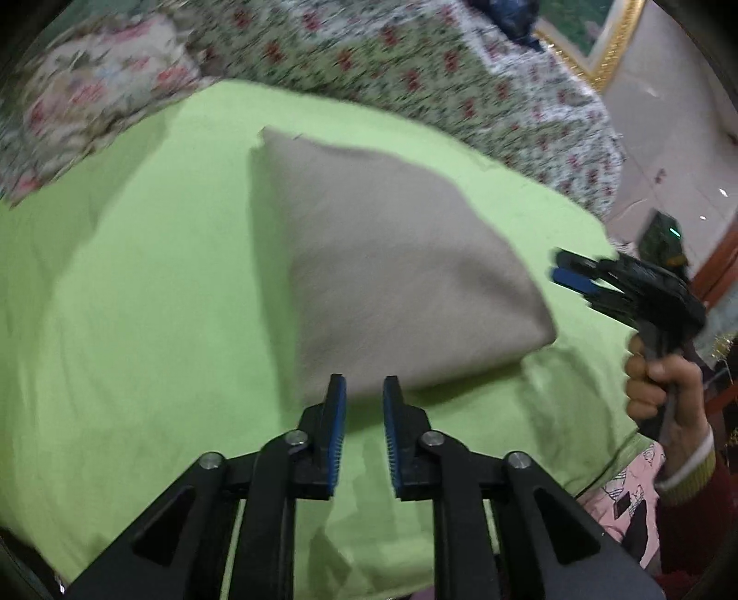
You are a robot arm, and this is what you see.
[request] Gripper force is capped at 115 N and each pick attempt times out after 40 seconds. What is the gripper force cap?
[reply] The gripper force is capped at 115 N.
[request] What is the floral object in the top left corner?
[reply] Pillow
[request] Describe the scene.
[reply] A greyish-beige piece of fabric lies on a bright green surface, with floral fabric behind it. Two black gripper jaws with blue inner pads reach in from the bottom. On the right, a hand holds another black gripper device, and part of a gold-framed picture shows at the top.
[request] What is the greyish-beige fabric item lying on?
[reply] A bright green sheet
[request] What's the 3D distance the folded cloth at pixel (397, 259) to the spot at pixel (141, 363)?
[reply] 18.1 centimetres.
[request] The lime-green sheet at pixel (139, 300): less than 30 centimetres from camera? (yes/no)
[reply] Yes.
